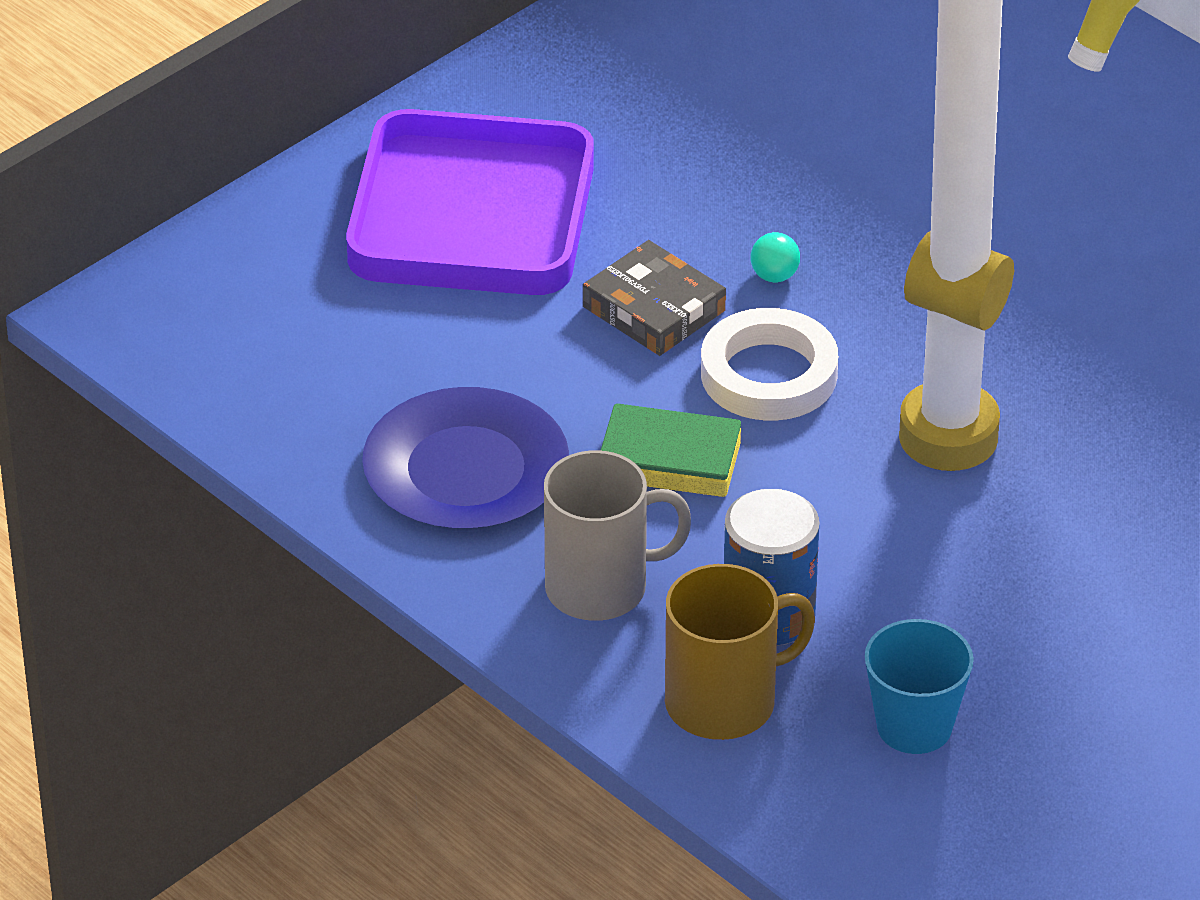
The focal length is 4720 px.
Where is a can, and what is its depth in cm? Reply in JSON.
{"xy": [776, 547], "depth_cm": 367.2}
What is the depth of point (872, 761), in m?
3.655
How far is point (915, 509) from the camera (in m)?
3.861
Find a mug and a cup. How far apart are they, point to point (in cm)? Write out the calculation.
Mug: pixel (726, 649), depth: about 360.4 cm
Cup: pixel (917, 682), depth: about 369.0 cm
Offset across the image: about 15.4 cm
Depth offset = 369.0 - 360.4 = 8.6 cm
Total distance = sqrt(offset across the image^2 + depth offset^2) = sqrt(15.4^2 + 8.6^2) = 17.6 cm
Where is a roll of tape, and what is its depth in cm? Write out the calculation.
Location: (769, 395)
Opposite edges: (701, 364), (837, 364)
Size in pixels = 837 - 701 = 136 px
True size: about 11.4 cm
Depth = focal length * true size / size in pixels = 4720 * 11.4 / 136 = 395.6 cm
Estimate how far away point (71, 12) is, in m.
5.684
